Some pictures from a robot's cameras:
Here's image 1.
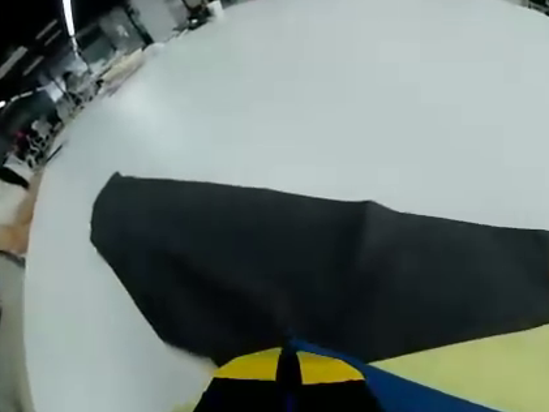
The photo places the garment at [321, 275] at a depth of 14.4cm.
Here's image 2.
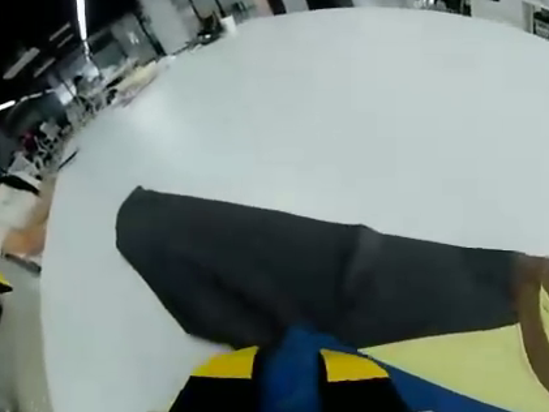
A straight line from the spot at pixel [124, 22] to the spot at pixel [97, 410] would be 636.3cm long.
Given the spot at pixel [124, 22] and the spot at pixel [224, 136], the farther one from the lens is the spot at pixel [124, 22].
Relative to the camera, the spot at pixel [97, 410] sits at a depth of 16.7cm.
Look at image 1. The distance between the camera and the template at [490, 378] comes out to 7.7cm.
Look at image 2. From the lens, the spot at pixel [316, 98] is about 36.2cm away.
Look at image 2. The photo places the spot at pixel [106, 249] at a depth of 31.8cm.
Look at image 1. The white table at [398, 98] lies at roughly 21.9cm from the camera.
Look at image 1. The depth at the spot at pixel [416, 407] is 8.6cm.
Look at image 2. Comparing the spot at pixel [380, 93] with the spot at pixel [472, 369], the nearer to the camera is the spot at pixel [472, 369].
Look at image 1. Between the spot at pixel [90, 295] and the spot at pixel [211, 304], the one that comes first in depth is the spot at pixel [211, 304].
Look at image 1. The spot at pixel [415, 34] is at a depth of 30.1cm.
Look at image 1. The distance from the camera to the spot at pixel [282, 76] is 32.2cm.
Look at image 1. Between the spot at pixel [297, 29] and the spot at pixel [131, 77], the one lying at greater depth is the spot at pixel [131, 77].
